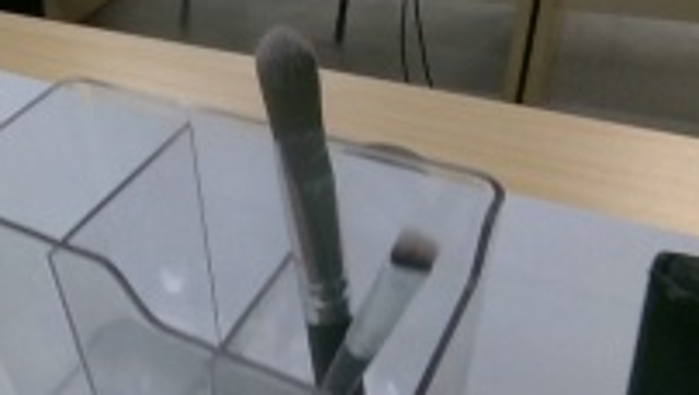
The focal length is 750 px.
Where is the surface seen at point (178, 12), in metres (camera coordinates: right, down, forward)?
(-0.462, -0.499, 1.992)

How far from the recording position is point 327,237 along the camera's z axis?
17.9cm

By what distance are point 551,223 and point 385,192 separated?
0.15 meters

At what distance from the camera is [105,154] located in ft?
0.72

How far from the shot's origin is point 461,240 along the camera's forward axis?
17.8 cm

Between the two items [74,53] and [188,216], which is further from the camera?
[74,53]

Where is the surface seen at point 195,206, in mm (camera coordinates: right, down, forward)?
(-45, 2, 215)

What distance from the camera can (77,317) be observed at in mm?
172

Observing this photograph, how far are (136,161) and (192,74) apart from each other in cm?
25.3

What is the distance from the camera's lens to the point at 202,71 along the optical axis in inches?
18.23

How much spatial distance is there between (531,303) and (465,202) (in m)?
0.12

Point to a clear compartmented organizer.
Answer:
(164,317)

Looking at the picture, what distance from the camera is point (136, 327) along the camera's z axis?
0.16 metres

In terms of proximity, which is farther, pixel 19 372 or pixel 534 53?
pixel 534 53

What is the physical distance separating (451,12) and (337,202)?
5.918 feet

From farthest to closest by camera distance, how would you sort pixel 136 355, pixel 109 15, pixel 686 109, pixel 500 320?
pixel 109 15, pixel 686 109, pixel 500 320, pixel 136 355

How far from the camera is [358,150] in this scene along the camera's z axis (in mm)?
184

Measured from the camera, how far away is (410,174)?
182mm
